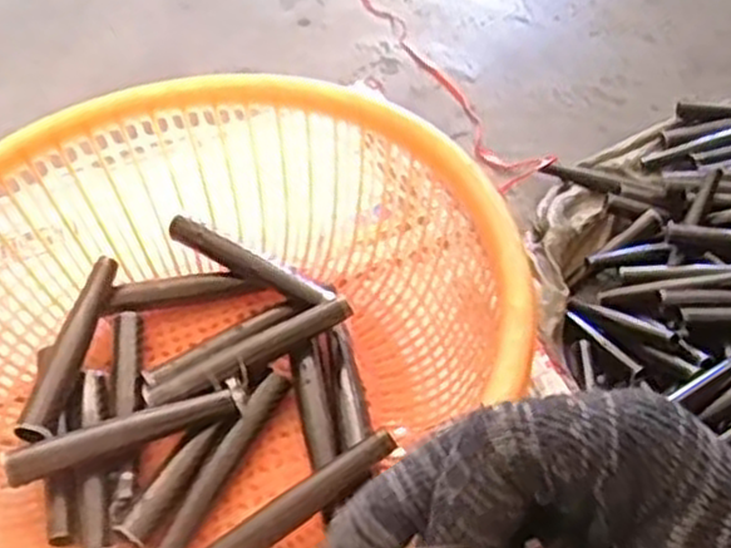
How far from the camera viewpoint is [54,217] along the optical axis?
0.638 metres

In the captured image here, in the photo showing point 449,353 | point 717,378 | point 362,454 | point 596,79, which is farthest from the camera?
point 596,79

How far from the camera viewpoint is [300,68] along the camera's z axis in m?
1.319

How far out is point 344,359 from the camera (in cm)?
59.7

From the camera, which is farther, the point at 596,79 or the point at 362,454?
the point at 596,79

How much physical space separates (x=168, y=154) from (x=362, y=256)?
0.526 ft

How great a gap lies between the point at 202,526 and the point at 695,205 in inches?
26.71

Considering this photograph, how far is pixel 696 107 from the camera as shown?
109.5 cm

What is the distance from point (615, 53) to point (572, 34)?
0.074 metres

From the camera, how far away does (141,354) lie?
62.4 cm

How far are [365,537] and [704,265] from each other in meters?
0.756

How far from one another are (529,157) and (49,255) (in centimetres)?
66.8

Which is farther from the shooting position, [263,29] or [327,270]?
[263,29]

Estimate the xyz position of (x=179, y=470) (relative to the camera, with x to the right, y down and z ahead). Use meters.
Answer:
(-0.118, 0.126, 0.544)

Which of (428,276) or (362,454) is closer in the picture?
(362,454)

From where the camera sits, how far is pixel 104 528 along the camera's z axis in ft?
1.731

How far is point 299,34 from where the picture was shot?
1358 millimetres

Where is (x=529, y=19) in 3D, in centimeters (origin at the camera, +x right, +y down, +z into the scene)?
(24.6, -37.5, 131.9)

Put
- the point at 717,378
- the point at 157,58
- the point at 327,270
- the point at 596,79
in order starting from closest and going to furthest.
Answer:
the point at 327,270 < the point at 717,378 < the point at 596,79 < the point at 157,58

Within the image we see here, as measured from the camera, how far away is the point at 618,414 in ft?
0.706

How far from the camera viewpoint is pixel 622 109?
3.884 ft

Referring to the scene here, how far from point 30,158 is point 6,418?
0.594 feet

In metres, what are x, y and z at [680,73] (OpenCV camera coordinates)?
(0.438, -0.276, 1.216)
